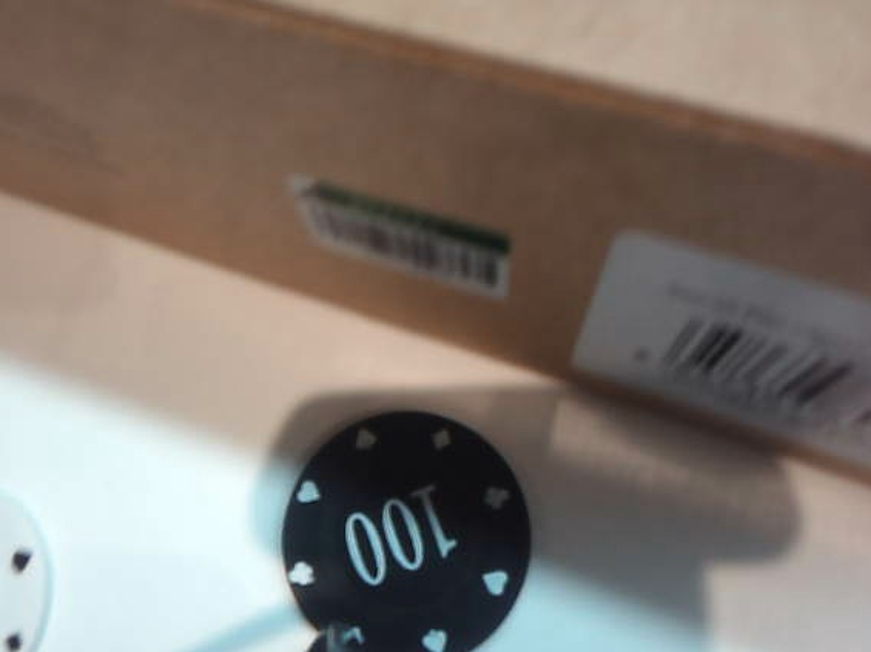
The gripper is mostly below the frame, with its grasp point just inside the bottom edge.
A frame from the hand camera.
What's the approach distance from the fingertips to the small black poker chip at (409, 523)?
18 mm
